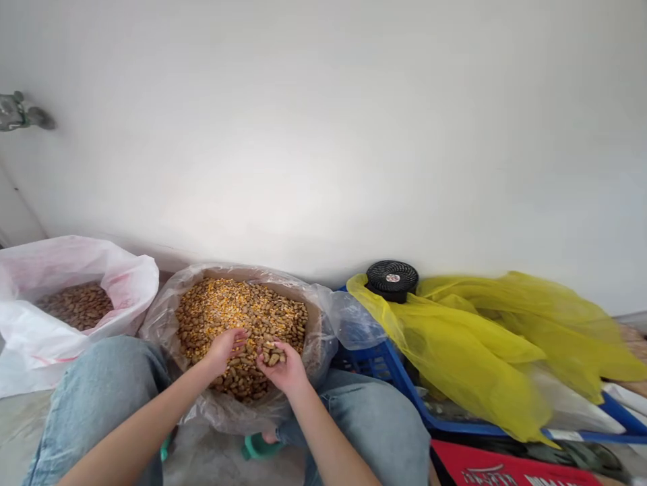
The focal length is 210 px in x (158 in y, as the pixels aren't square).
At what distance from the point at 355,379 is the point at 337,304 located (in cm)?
23.1

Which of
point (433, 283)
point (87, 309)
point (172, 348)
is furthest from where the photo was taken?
point (433, 283)

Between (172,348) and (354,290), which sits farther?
(354,290)

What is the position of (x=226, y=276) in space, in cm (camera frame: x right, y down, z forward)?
(-33.7, 16.0, 68.9)

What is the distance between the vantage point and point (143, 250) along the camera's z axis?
58.1 centimetres

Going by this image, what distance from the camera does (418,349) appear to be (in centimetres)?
65.6

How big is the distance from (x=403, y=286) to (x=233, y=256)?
56.0 centimetres

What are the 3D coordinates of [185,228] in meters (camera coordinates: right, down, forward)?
(-0.439, -0.064, 0.591)

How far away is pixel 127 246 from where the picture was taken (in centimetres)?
55.5

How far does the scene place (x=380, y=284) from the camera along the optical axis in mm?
788

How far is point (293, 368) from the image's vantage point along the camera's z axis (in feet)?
1.324

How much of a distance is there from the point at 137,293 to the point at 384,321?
26.51 inches

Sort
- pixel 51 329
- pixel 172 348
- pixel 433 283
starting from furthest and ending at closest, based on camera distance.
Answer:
pixel 433 283, pixel 172 348, pixel 51 329

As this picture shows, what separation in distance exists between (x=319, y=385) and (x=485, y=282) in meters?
0.670

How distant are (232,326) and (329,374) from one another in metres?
0.300

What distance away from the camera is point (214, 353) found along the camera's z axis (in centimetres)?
32.6

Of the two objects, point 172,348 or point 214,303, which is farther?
point 214,303

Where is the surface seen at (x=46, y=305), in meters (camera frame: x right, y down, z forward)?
(-0.889, 0.279, 0.446)

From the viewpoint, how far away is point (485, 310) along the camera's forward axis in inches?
37.53

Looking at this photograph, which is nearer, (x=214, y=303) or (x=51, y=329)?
(x=51, y=329)

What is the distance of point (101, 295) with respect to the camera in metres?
0.540

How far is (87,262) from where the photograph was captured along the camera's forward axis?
0.434 m

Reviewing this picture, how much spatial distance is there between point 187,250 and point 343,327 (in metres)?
0.577
